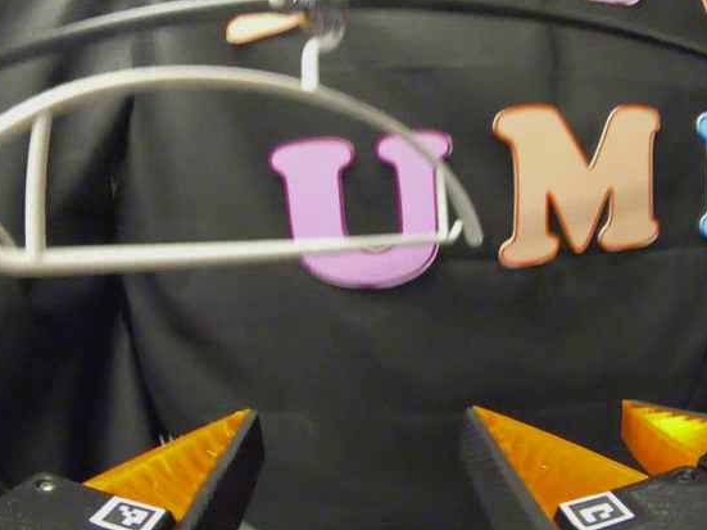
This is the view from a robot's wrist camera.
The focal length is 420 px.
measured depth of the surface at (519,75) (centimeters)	56.1
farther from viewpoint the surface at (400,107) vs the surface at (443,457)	surface at (443,457)
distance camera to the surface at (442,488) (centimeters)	71.0
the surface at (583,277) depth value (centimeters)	62.4
